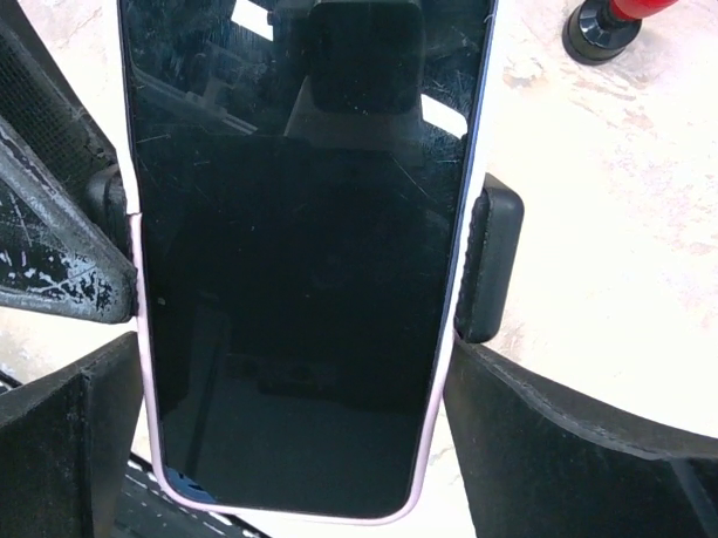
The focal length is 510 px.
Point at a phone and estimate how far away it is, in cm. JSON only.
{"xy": [303, 100], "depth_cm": 10.4}
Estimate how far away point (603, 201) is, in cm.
33.6
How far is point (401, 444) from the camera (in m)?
0.132
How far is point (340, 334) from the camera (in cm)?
12.2
